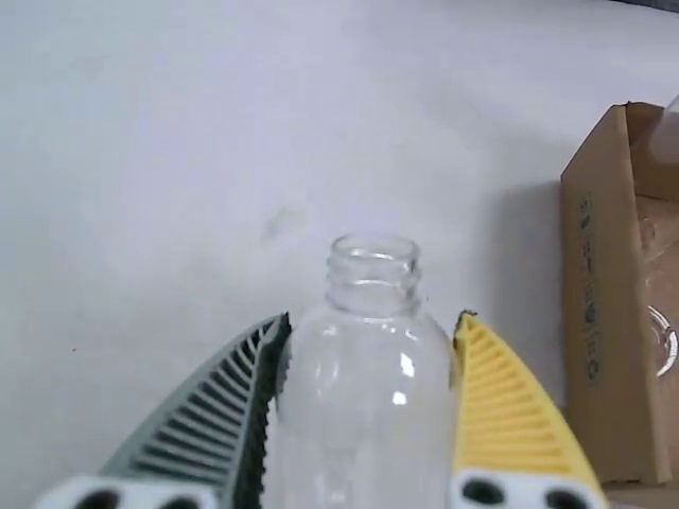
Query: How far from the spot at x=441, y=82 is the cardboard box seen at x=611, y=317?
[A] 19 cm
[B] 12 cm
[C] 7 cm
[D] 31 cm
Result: [A] 19 cm
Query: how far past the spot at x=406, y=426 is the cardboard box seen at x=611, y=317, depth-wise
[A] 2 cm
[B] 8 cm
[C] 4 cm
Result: [B] 8 cm
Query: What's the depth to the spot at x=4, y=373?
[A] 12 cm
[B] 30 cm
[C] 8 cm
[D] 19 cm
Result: [D] 19 cm
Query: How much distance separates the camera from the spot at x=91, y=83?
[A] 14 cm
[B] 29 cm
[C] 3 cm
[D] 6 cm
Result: [B] 29 cm
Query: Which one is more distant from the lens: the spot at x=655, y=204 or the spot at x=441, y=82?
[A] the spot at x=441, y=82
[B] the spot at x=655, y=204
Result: [A] the spot at x=441, y=82
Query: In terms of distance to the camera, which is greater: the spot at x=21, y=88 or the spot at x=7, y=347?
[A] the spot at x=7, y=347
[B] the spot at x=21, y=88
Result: [B] the spot at x=21, y=88
